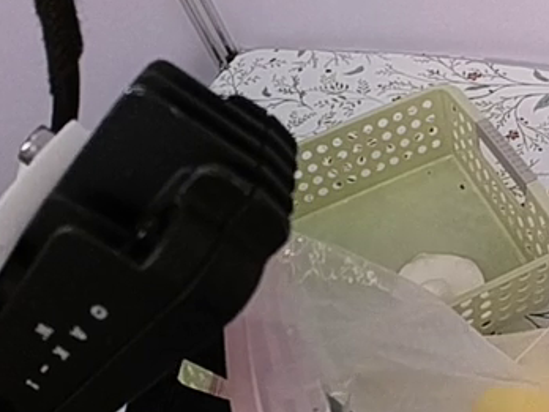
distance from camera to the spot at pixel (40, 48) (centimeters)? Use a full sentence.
The spot at pixel (40, 48) is at a depth of 60.4 centimeters.
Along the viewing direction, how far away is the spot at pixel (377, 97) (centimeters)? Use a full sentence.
From where the picture was taken, the spot at pixel (377, 97) is about 61.2 centimeters away.
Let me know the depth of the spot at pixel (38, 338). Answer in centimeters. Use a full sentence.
From the lens, the spot at pixel (38, 338) is about 6.0 centimeters away.
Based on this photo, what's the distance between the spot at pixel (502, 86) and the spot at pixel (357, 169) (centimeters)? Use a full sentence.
The 3D distance between the spot at pixel (502, 86) and the spot at pixel (357, 169) comes to 20.8 centimeters.
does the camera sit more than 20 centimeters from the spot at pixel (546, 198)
Yep.
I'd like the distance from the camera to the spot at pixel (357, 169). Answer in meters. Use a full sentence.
From the lens, the spot at pixel (357, 169) is about 0.499 meters away.
